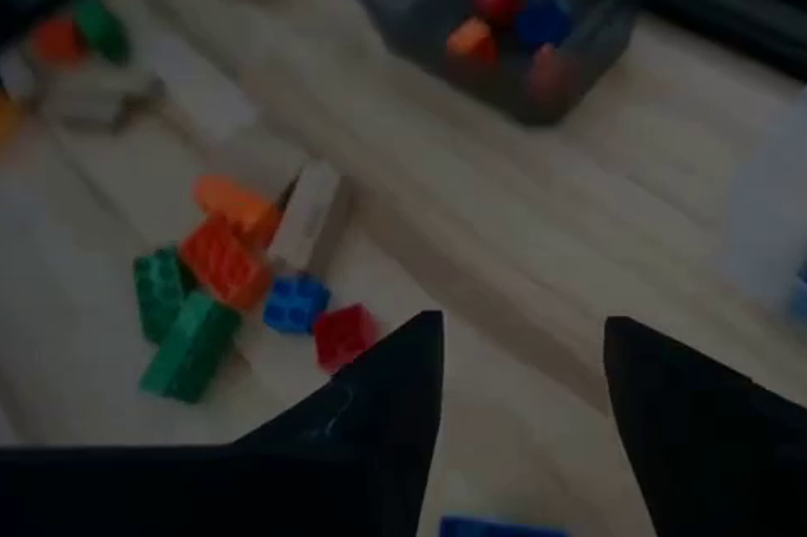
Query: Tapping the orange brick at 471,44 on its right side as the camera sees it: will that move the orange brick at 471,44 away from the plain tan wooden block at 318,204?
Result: no
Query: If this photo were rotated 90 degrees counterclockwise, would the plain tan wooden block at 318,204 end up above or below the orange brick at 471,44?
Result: below
